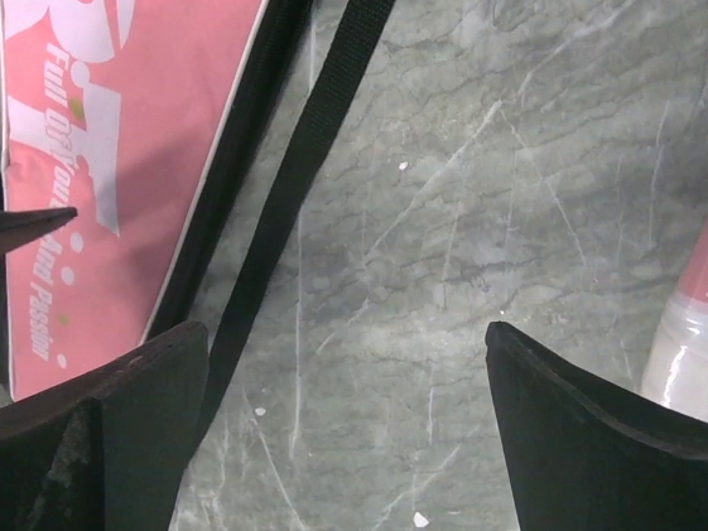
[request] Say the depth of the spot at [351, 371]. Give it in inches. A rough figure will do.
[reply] 11 inches
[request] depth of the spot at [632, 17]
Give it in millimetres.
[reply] 174 millimetres
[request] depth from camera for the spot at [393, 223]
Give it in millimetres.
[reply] 240 millimetres
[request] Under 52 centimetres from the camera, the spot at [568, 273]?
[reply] Yes
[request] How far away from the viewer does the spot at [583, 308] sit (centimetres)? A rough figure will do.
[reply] 21 centimetres
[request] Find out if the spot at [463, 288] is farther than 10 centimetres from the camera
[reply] Yes
